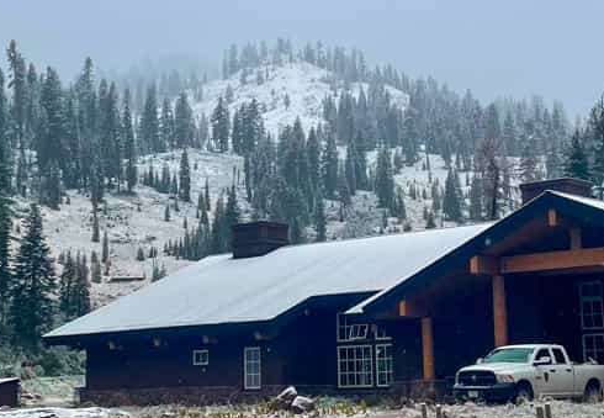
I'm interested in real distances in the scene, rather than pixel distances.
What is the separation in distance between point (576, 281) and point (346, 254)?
11.8 metres

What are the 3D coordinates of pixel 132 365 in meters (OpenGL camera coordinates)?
(-6.26, -5.88, -38.40)

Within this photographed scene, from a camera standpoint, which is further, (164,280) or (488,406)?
(164,280)

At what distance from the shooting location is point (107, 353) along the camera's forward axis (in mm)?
39390

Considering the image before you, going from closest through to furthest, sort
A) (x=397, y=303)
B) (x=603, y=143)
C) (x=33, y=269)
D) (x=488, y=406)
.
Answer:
(x=488, y=406)
(x=397, y=303)
(x=603, y=143)
(x=33, y=269)

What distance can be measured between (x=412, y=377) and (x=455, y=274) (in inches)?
169

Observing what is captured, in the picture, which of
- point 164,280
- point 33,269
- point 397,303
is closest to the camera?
point 397,303

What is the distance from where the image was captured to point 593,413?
1989 cm

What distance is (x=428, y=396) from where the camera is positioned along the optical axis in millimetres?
29164

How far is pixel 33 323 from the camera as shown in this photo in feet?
243

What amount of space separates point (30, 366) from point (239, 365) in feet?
120

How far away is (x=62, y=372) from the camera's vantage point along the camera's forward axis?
67.6m

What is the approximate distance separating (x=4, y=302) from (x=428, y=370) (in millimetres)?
55415

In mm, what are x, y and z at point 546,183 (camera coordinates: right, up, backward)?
(8463, 898, -34501)

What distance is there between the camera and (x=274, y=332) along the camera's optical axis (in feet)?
109

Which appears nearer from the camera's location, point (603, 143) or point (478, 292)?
point (478, 292)

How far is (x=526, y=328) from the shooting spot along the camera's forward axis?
29.8 meters

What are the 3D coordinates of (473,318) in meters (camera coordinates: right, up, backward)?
(5.40, -3.44, -31.31)

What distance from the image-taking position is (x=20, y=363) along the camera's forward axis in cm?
6910

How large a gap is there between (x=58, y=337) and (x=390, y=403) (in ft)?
50.2

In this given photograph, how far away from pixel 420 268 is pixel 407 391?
3.87 m

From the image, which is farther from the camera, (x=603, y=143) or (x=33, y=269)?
(x=33, y=269)

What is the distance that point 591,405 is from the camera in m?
22.2
